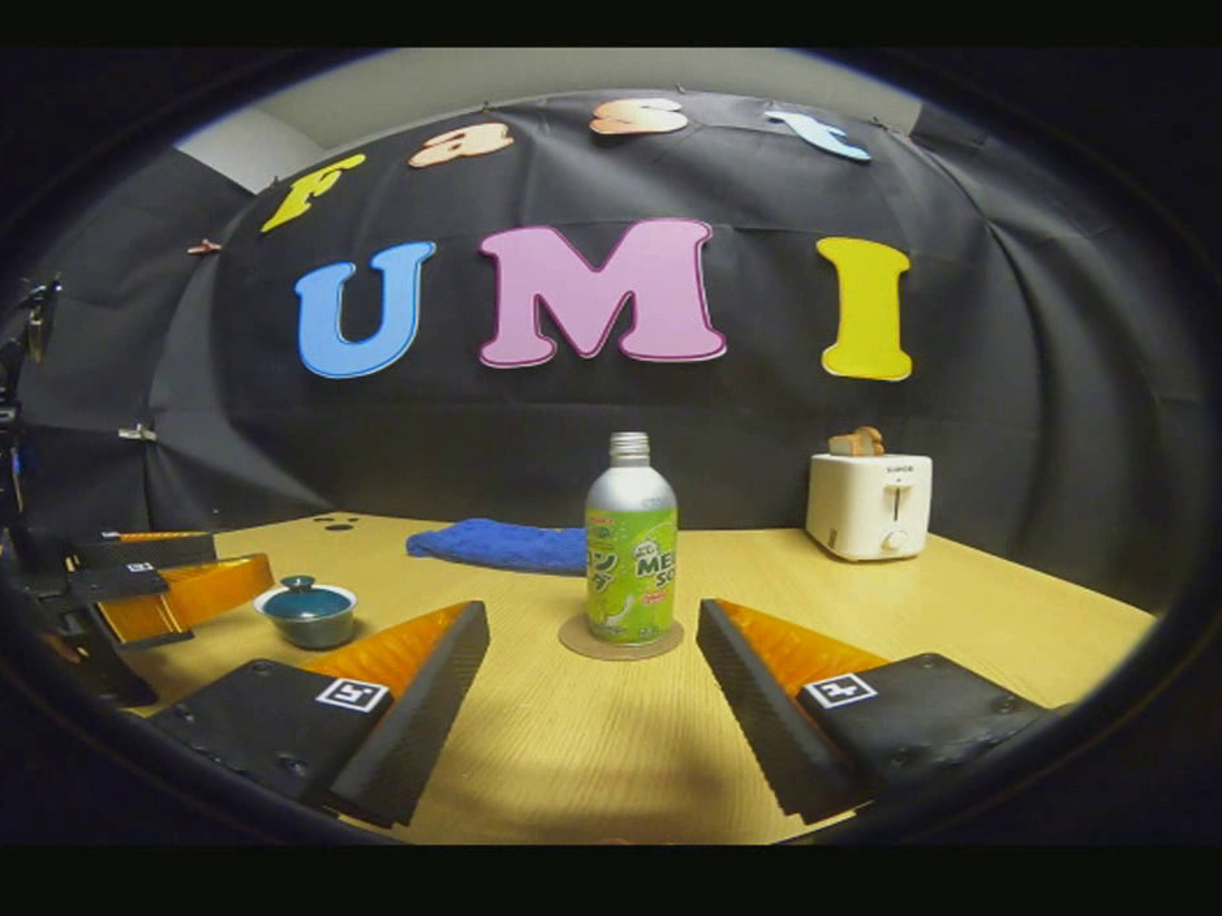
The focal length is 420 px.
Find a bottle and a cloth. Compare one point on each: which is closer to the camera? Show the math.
Bottle: at (631, 529), depth ≈ 26.8 cm
Cloth: at (486, 542), depth ≈ 52.1 cm
Comparison: 26.8 < 52.1
Closer: bottle
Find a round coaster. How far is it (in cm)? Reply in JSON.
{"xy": [584, 644], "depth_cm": 28.9}
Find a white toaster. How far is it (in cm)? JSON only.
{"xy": [868, 490], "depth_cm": 41.6}
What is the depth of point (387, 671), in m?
0.090
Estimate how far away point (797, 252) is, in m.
0.515
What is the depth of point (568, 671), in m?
0.252
